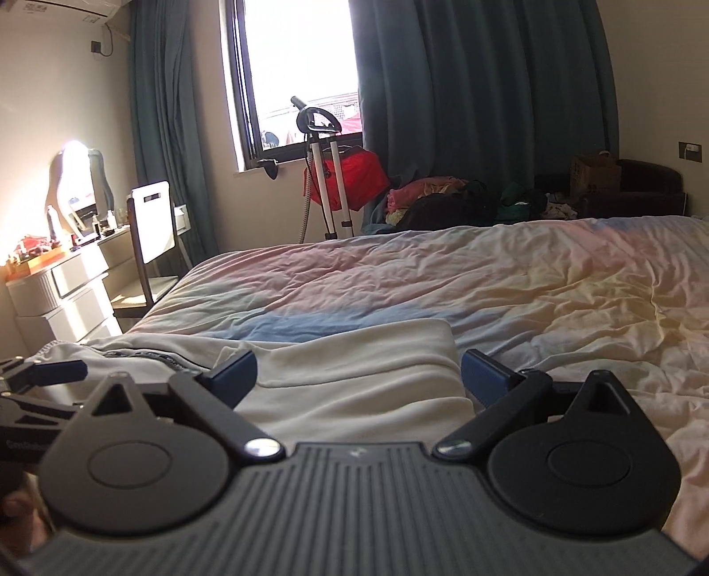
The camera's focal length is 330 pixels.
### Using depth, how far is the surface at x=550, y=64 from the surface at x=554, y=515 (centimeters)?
213.7

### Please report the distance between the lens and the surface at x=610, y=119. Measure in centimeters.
145.1

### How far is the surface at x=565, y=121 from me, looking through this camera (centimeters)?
151.2

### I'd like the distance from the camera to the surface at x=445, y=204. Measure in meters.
1.257

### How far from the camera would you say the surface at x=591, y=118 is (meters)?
1.475

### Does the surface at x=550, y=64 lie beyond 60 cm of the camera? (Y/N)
Y

